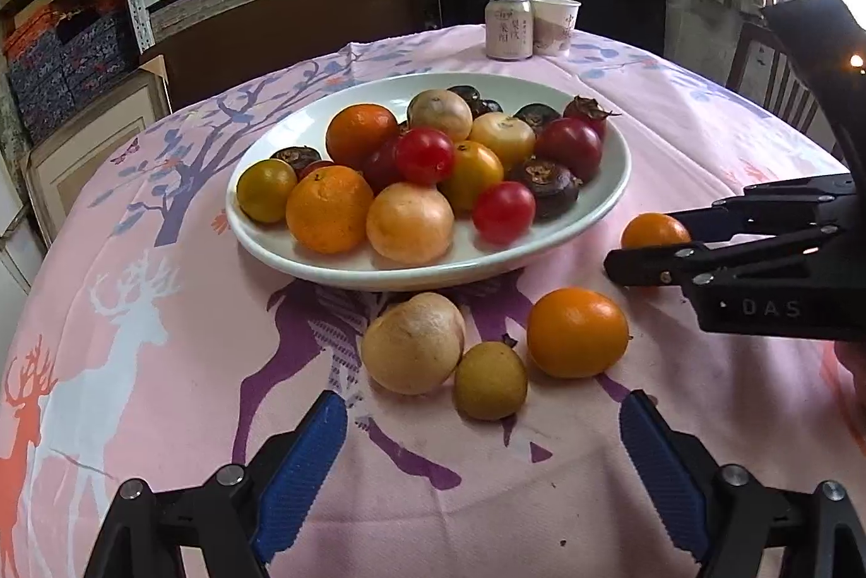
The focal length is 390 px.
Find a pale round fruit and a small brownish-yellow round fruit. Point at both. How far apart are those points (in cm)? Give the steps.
Pale round fruit: at (409, 223), depth ≈ 16.8 cm
Small brownish-yellow round fruit: at (265, 186), depth ≈ 18.4 cm
Offset in the image plane ≈ 9.1 cm
Depth offset = 18.4 - 16.8 = 1.6 cm
Total distance = √(offset in the image plane² + depth offset²) = √(9.1² + 1.6²) = 9.2 cm
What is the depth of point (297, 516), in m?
0.076
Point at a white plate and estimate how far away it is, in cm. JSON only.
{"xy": [510, 95], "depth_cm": 29.9}
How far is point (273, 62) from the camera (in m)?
0.884
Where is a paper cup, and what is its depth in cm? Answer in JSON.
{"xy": [552, 12], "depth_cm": 41.7}
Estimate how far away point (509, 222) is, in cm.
18.2
